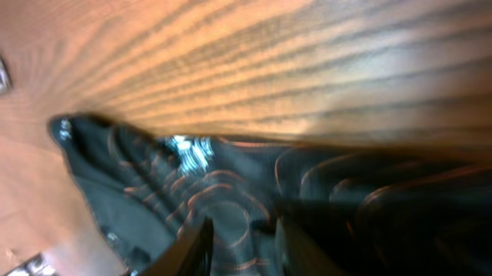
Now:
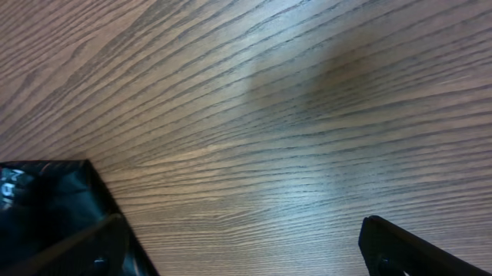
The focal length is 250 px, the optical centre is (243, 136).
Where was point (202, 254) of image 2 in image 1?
out of view
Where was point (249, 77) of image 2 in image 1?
out of view
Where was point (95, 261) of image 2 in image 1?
on the gripper
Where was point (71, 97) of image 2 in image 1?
[298, 46]
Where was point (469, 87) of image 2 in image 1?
out of view
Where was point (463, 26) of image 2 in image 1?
out of view
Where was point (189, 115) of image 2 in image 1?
out of view
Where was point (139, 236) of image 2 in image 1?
out of view
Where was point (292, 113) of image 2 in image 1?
out of view
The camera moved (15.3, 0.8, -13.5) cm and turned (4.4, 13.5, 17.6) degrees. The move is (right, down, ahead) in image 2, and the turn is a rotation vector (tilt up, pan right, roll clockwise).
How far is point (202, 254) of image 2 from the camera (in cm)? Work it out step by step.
Same point in image 1: out of view, so can't triangulate
Estimated depth ≈ 28.0 cm
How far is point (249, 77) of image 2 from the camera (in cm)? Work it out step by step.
Same point in image 1: out of view, so can't triangulate
Estimated depth ≈ 18.6 cm
